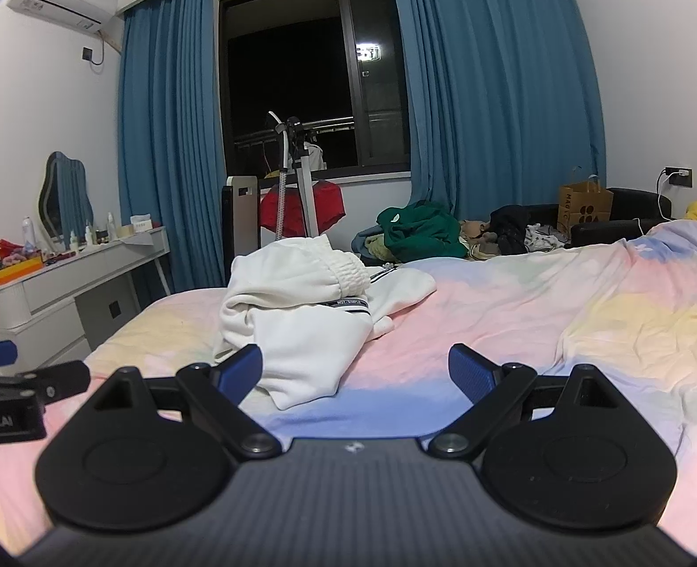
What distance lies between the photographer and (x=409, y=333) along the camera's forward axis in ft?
1.721

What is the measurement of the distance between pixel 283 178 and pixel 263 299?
1048 millimetres

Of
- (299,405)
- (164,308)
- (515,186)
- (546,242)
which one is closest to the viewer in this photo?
(299,405)

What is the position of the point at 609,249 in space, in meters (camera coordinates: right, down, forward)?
(0.725, -0.091, 0.698)

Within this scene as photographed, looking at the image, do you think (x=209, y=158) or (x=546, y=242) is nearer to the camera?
(x=546, y=242)

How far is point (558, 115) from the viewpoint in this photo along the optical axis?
1.625 metres

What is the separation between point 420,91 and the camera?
160.9cm

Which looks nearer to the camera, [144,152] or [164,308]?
[164,308]

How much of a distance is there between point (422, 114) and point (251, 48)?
1.407 m

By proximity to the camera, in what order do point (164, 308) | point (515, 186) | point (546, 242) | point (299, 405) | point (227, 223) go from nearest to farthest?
point (299, 405), point (164, 308), point (227, 223), point (546, 242), point (515, 186)

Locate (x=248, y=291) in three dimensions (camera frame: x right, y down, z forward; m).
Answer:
(-0.140, 0.012, 0.447)

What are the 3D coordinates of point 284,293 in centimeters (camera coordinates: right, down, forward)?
(-9.1, 1.5, 45.9)

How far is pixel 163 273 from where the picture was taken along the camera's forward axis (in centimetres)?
196.8

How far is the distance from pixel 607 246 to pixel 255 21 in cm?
259.9

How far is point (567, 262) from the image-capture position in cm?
67.5

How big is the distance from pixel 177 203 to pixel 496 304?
2.060 m

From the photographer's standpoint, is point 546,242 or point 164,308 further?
point 546,242

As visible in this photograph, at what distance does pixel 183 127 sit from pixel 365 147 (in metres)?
1.228

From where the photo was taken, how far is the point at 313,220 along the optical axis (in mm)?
1349

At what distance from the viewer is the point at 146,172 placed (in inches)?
74.24

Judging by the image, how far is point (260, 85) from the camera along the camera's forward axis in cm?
201.0

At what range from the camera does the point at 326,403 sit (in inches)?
14.82

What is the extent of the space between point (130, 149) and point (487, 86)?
2443 mm
